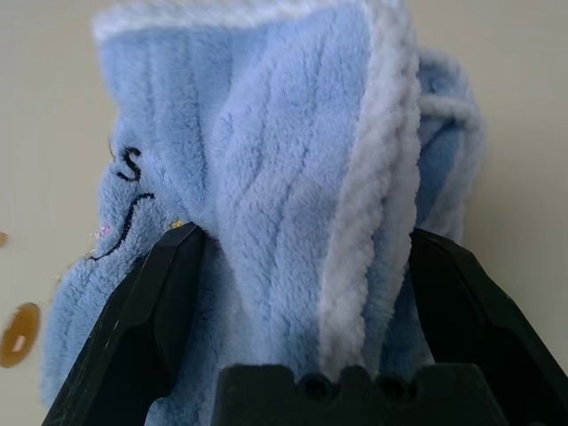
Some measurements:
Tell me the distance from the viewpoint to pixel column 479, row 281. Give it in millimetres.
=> Around 85 mm.
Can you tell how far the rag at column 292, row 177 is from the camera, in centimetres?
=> The depth is 8.2 cm.
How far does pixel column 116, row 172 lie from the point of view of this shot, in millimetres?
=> Depth: 112 mm.
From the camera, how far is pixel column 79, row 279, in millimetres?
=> 104 mm.
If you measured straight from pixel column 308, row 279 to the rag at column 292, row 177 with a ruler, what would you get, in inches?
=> That's roughly 0.9 in.
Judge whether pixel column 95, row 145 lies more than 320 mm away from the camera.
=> no
